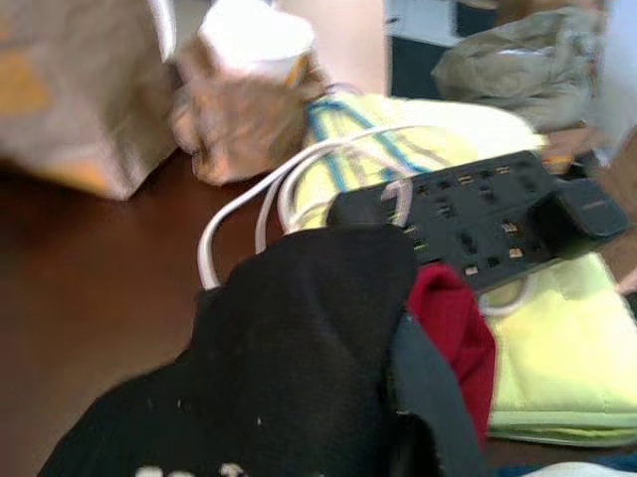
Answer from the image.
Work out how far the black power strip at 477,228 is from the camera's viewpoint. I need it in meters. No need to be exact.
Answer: Depth: 0.25 meters.
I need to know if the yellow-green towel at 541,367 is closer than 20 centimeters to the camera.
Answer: No
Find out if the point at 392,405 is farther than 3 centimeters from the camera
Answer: Yes
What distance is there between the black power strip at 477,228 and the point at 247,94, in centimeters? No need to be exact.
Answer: That's roughly 22 centimeters.
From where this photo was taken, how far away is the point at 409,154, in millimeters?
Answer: Close to 369 millimeters.
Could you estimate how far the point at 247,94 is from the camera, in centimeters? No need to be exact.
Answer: It's roughly 34 centimeters from the lens.
